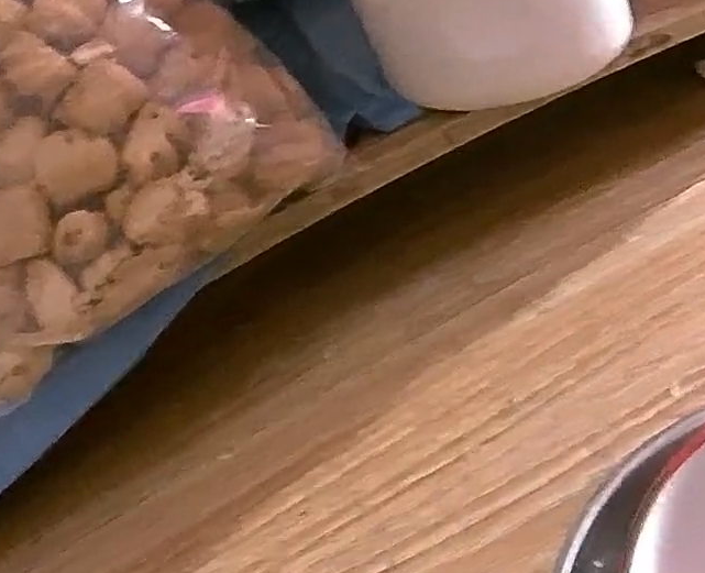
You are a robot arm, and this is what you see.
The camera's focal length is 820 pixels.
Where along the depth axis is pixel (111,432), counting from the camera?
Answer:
Pixel (111,432) sits about 37.8 cm away.
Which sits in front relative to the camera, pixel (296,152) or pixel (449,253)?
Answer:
Pixel (296,152), I think.
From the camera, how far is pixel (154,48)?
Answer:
It's roughly 28.2 cm from the lens.
